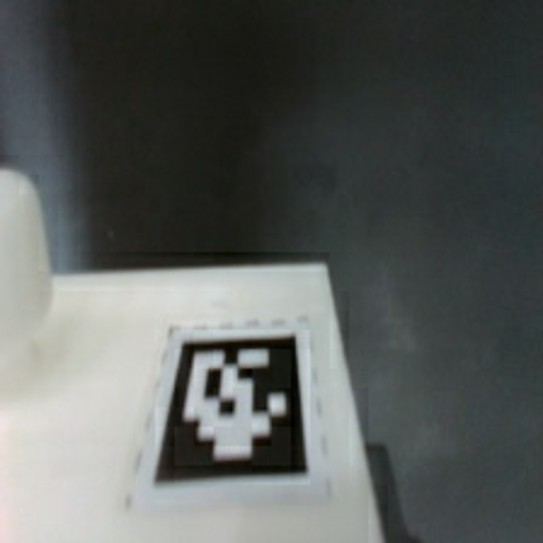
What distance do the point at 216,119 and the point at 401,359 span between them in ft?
0.280

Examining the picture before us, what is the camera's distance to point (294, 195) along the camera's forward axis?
0.436ft

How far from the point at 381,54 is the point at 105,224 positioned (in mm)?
99

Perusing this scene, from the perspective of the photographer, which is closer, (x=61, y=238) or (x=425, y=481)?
(x=61, y=238)

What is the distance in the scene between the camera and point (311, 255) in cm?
13.8

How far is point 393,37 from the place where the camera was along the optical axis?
12.3 cm

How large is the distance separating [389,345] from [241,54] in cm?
8.1

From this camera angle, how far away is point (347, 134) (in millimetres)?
129

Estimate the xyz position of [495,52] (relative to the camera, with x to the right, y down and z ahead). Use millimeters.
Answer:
(72, -39, 125)

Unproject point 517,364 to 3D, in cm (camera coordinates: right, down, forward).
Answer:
(9.4, 2.1, 14.9)

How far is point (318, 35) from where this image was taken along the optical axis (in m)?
0.122

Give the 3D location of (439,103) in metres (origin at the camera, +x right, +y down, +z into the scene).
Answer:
(0.055, -0.031, 0.128)

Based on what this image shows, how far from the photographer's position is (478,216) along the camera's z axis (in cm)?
13.6

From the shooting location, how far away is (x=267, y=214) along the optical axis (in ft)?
0.440

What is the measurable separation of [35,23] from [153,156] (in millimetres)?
42

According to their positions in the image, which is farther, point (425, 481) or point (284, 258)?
point (425, 481)

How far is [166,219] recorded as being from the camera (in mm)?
134

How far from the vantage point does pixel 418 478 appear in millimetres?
159

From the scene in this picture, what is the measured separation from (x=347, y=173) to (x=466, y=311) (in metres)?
0.055

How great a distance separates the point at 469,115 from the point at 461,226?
0.073ft
